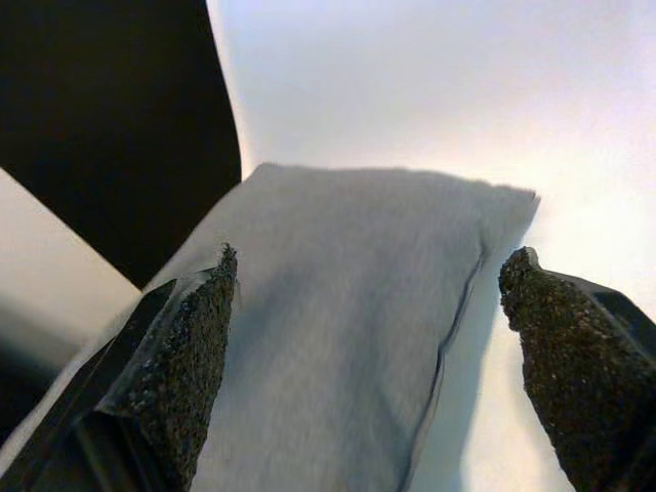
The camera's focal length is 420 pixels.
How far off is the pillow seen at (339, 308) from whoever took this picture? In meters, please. 0.254 m
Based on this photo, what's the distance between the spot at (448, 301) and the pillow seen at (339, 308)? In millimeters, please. 69 mm
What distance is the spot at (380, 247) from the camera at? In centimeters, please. 29.3 cm
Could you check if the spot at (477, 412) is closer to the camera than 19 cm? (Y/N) N
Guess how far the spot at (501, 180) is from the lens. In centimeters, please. 34.5 cm
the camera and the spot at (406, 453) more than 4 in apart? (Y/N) Y
